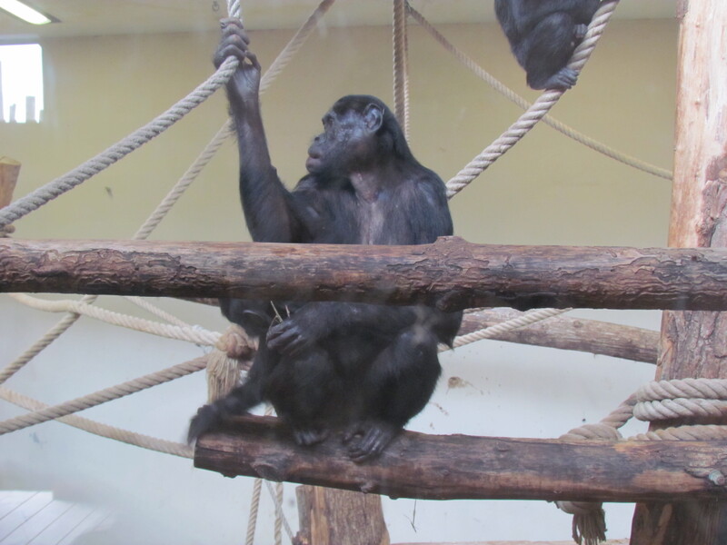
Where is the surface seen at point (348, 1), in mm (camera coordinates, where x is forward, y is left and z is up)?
(4180, 93, 1691)

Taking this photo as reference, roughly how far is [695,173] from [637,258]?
1.03 metres

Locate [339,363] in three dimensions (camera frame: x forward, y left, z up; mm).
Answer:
(2055, 74, -280)

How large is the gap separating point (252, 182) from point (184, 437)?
0.82 meters

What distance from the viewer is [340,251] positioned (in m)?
1.32

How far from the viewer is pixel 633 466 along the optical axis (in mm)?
1806

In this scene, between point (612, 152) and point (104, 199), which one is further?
point (104, 199)

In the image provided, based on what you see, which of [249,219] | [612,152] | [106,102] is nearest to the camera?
[249,219]

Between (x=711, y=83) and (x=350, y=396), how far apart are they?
5.06 ft

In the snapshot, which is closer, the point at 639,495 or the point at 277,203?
the point at 639,495

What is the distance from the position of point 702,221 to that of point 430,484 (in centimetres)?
120

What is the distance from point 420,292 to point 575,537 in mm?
1386

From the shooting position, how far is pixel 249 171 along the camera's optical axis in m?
2.15

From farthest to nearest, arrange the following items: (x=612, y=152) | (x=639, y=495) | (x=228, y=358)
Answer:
1. (x=612, y=152)
2. (x=228, y=358)
3. (x=639, y=495)

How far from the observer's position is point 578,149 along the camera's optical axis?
14.6 ft

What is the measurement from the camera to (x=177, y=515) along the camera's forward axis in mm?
4465

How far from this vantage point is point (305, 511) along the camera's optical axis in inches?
127

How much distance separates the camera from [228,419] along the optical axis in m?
1.99

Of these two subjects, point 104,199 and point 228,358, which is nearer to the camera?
point 228,358

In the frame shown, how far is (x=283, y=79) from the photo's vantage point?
411 cm

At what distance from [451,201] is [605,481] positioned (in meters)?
2.80

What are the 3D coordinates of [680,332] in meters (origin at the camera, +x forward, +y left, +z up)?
(2.15, -1.01, -0.19)

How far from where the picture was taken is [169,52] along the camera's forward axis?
4211 millimetres
